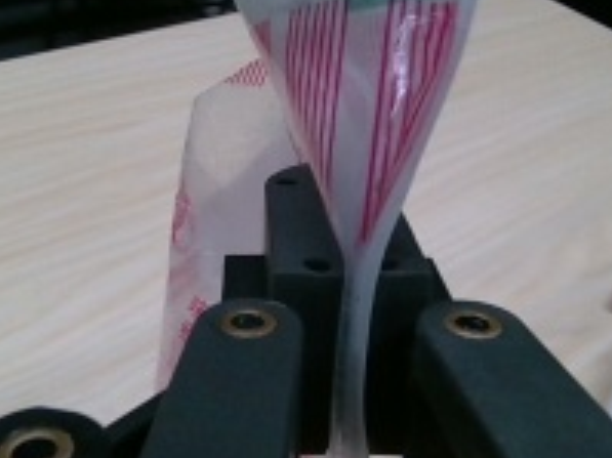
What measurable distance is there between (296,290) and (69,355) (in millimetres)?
240

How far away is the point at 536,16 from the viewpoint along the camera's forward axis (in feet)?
2.122

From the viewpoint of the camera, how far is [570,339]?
13.48 inches

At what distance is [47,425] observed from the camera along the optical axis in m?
0.060

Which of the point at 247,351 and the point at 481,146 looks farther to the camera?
the point at 481,146

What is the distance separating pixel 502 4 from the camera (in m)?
0.662

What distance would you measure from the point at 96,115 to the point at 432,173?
0.223 m

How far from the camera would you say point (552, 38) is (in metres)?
0.614

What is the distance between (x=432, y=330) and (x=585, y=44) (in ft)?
2.029

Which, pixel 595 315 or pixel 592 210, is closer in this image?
pixel 595 315

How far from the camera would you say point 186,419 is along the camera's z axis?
0.198 feet

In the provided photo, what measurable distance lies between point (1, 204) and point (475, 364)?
1.137 ft

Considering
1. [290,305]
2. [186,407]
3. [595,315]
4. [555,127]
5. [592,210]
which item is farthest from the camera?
[555,127]

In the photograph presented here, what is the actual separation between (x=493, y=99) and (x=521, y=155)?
72 mm

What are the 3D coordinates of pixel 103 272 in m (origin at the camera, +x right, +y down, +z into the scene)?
(-0.103, 0.022, 0.333)

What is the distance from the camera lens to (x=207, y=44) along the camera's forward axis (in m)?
0.523

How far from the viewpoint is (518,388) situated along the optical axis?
0.215 ft

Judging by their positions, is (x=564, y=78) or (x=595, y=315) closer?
(x=595, y=315)

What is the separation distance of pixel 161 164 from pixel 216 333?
343 mm

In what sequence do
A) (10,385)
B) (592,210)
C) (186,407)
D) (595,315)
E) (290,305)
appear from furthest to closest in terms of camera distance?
(592,210) > (595,315) > (10,385) > (290,305) > (186,407)

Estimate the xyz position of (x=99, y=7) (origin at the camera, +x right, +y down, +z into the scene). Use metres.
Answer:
(-0.367, -0.394, 1.161)

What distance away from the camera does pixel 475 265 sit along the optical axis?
0.374 metres

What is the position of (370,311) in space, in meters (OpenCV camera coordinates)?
(0.008, 0.011, 0.085)
